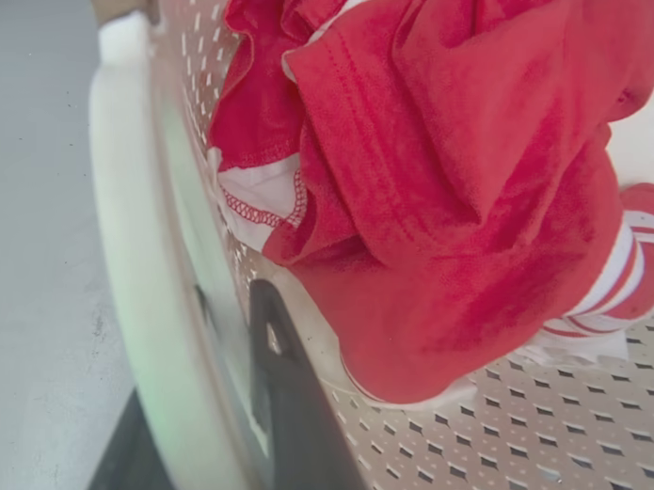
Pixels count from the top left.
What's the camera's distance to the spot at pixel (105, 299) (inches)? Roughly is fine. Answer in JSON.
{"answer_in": 17}
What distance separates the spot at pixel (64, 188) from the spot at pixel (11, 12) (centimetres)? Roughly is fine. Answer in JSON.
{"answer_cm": 18}
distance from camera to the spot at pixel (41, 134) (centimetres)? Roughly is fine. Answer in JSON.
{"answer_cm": 43}
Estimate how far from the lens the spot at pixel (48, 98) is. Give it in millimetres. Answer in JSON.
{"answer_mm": 426}
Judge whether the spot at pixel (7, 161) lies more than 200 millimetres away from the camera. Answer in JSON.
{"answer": true}
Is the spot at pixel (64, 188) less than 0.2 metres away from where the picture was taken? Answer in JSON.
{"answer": false}
